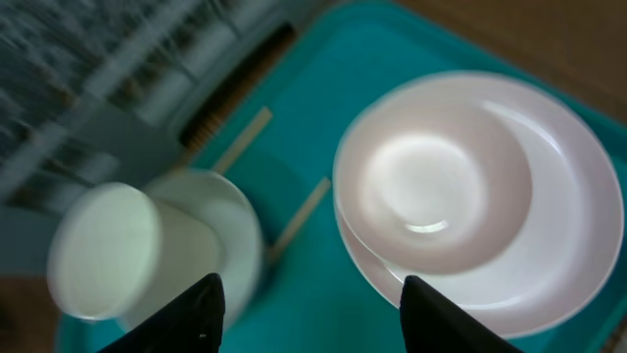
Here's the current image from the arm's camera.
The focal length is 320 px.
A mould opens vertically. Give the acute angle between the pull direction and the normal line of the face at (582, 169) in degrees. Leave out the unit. 37
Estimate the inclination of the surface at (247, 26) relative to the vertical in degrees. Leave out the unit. 13
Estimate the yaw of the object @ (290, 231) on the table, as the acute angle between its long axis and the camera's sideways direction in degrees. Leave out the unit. 54
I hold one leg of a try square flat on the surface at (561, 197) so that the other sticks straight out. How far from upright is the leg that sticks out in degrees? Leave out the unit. 11
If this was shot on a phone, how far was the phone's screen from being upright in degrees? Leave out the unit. 73
